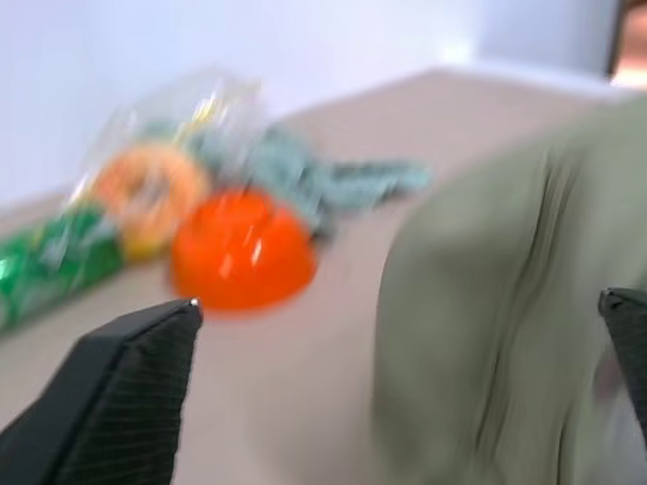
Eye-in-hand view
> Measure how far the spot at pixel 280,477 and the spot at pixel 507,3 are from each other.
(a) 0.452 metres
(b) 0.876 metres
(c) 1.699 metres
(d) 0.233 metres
b
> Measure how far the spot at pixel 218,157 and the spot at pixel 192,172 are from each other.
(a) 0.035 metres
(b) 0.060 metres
a
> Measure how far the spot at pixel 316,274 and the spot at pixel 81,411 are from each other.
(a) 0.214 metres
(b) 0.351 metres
b
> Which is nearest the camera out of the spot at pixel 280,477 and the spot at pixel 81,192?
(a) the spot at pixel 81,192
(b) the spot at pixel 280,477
b
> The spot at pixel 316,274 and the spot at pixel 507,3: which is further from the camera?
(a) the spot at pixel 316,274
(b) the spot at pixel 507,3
b
